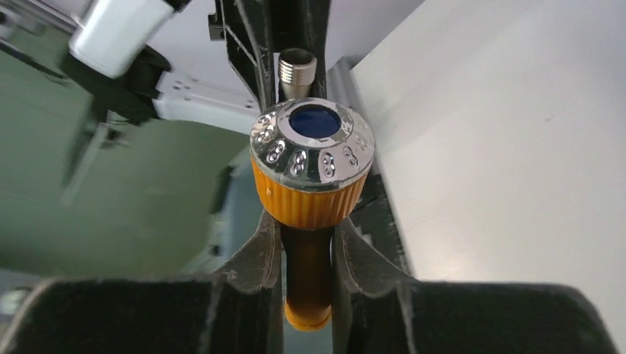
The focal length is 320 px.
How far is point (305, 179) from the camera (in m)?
0.086
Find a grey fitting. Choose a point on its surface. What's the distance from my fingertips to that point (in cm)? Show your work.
Where the fingertips would meet: pixel (312, 213), depth: about 14.9 cm
Grey fitting: pixel (296, 59), depth: about 16.3 cm
Forward = object depth - fingertip depth = 16.3 - 14.9 = 1.4 cm
Right of the fingertips: about -0.8 cm
Down from the fingertips: about -7.7 cm
Straight-line distance = sqrt(forward^2 + right^2 + down^2) = sqrt(1.4^2 + (-0.8)^2 + (-7.7)^2) = 7.9 cm
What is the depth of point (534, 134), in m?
0.356
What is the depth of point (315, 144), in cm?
8.7
